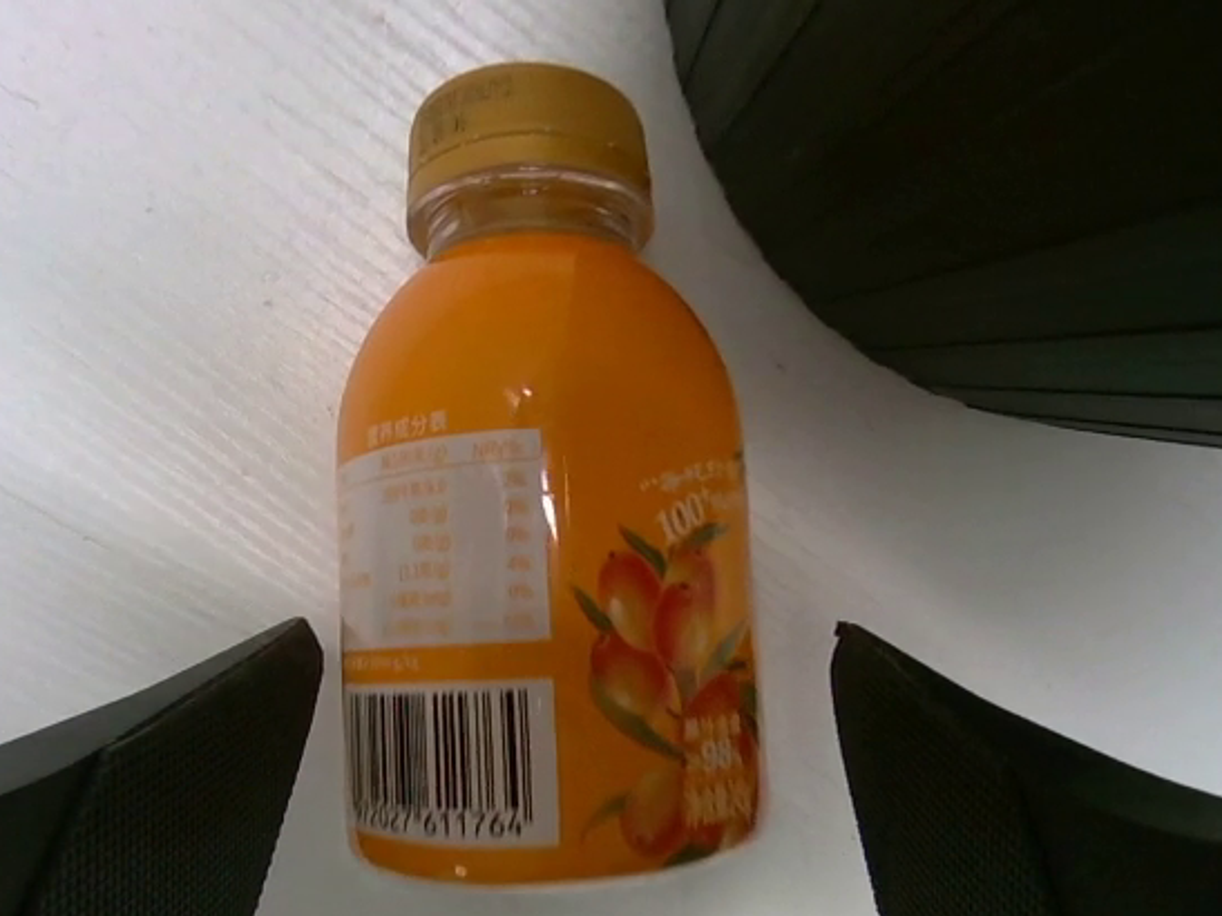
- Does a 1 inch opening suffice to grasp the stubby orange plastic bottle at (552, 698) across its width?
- no
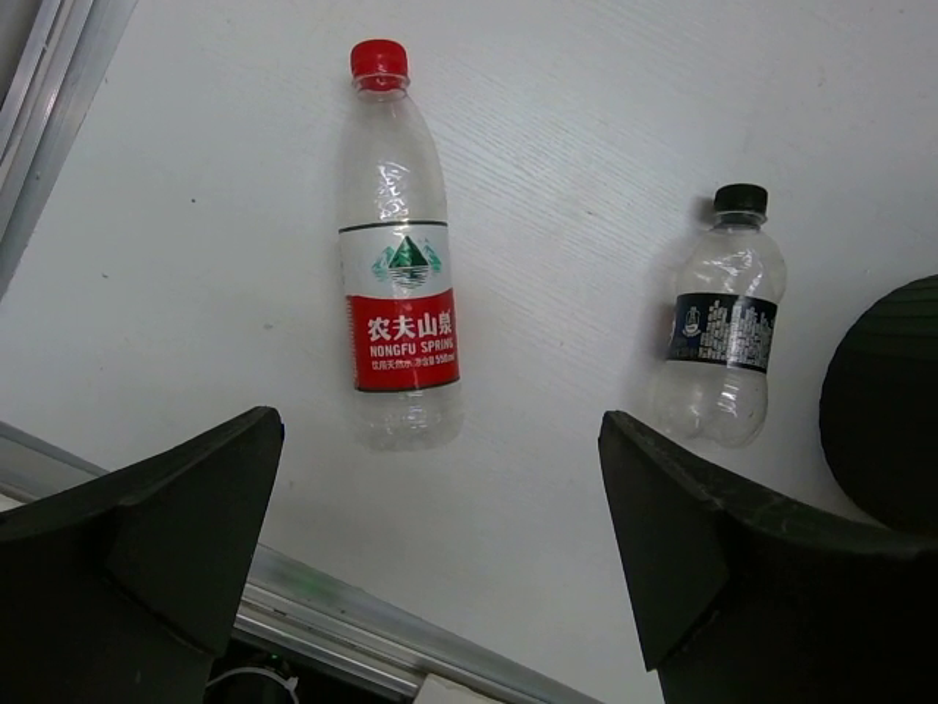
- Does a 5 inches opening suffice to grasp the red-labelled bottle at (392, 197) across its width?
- yes
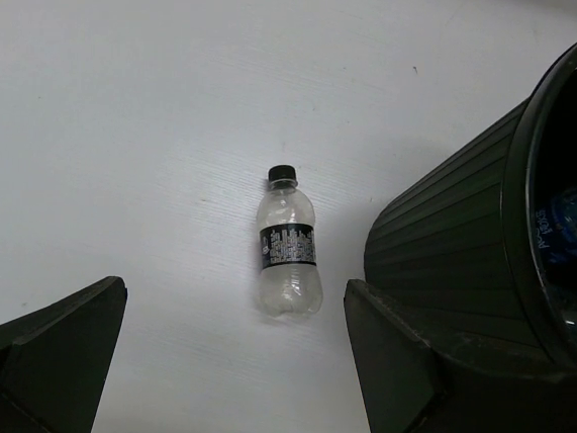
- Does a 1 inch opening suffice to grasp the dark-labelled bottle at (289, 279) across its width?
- no
